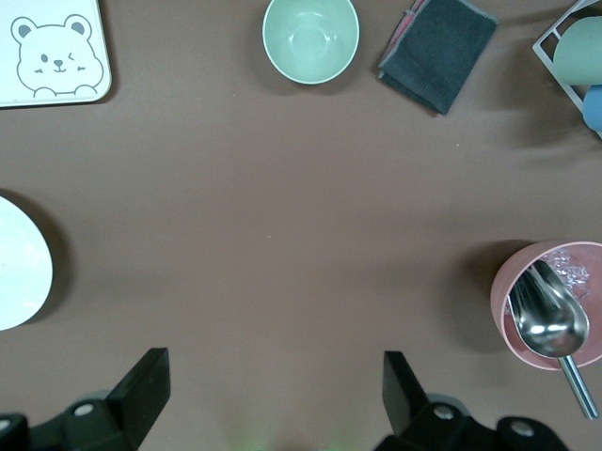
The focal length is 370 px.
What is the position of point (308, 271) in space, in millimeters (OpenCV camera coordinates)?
(9, 70, 575)

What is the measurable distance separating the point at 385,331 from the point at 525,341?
20.7 centimetres

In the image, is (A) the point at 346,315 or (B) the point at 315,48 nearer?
(B) the point at 315,48

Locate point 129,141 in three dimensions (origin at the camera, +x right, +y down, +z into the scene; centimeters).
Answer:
(-25.1, -12.3, 52.1)

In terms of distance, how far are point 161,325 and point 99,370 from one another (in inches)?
5.45

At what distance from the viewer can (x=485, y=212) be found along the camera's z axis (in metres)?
0.562

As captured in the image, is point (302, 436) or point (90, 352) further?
point (302, 436)

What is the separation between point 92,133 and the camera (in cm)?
51.7

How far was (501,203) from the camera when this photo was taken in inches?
22.01

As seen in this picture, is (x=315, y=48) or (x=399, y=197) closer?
(x=315, y=48)

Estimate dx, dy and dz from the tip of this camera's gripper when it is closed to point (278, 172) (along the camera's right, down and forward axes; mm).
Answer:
(-25, -140, 374)

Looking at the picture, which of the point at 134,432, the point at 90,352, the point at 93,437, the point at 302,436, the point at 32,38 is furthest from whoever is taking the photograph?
the point at 302,436

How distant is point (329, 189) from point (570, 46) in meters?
0.355

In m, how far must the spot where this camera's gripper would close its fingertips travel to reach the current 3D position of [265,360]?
0.478

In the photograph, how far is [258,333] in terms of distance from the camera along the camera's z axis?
59.8 cm

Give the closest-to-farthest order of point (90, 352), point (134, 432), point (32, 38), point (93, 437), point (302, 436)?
point (93, 437), point (134, 432), point (32, 38), point (90, 352), point (302, 436)

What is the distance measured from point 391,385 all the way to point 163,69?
0.513m

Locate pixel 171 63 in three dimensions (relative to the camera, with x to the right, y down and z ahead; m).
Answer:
(-0.181, -0.226, 0.498)

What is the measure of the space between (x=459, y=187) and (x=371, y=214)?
14.0cm

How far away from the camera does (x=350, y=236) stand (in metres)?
0.564

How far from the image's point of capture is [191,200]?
1.783ft

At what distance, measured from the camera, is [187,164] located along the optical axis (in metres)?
0.531

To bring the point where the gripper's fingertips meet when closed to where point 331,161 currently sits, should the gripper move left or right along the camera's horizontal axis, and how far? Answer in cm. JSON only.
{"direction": "right", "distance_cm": 5.2}

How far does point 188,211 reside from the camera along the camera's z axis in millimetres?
548

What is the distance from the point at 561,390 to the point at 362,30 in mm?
691

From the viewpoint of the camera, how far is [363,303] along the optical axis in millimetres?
591

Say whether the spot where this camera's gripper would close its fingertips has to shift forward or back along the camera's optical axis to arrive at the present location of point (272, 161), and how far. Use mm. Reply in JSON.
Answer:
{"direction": "forward", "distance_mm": 370}
